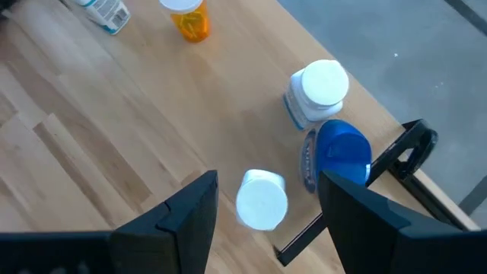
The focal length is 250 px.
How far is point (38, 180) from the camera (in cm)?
41.8
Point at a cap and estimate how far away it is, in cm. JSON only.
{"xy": [261, 195], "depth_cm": 18.7}
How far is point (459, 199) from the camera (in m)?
1.258
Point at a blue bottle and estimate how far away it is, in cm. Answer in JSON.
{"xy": [335, 151], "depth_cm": 18.7}
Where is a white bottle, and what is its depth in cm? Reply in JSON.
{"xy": [316, 91], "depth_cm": 19.9}
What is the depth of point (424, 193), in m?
0.402
